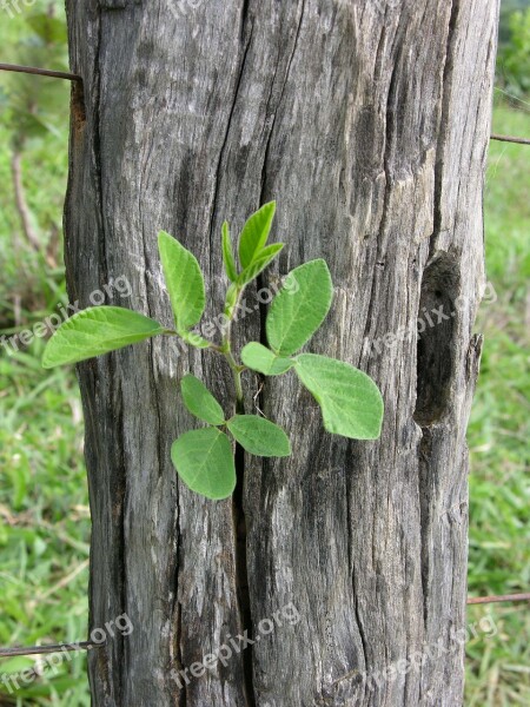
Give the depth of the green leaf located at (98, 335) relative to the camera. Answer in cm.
44.7

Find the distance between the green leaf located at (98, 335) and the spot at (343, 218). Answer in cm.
11.8

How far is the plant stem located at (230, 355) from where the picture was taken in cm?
47.0

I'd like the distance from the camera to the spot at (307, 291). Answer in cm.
46.7

